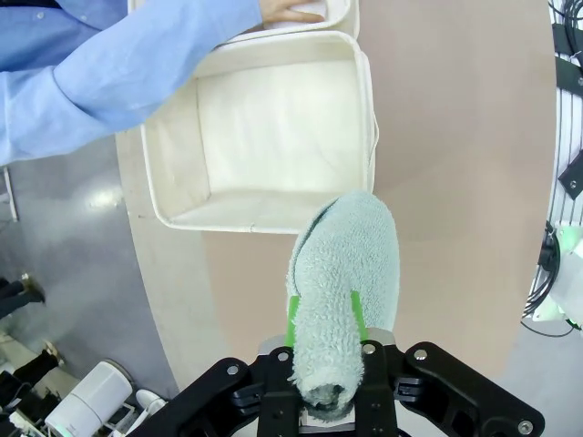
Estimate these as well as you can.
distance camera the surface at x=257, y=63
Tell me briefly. Its depth is about 42.0 centimeters.
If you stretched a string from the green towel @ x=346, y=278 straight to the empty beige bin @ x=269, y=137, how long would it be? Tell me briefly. 37.5 centimeters or so.
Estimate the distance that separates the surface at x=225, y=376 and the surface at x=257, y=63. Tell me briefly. Approximately 42.1 centimeters.
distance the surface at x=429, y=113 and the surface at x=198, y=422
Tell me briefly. Close to 45.7 centimeters.
